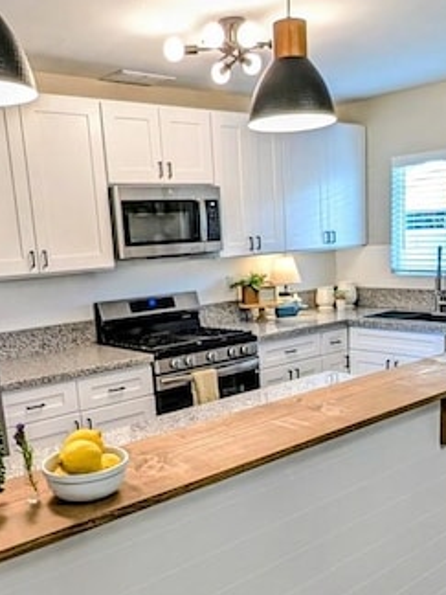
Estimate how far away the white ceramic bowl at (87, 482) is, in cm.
126.3
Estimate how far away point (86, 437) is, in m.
1.327
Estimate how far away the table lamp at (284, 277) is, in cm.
470.1
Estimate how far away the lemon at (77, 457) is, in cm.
127.7
